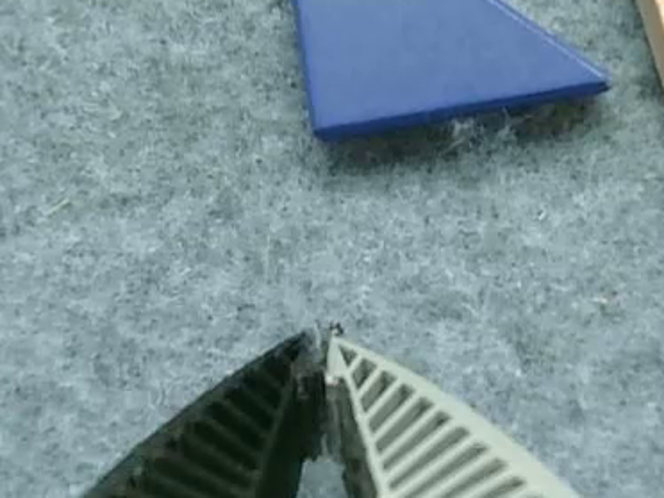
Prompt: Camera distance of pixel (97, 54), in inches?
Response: 5.6

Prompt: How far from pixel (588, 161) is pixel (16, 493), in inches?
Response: 4.4

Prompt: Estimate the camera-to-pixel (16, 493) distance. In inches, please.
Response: 5.6

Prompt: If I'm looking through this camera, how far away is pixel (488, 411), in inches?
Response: 5.2

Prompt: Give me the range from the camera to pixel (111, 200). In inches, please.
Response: 5.6

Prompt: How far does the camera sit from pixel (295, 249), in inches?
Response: 5.4

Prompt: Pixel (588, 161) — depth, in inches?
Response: 5.1

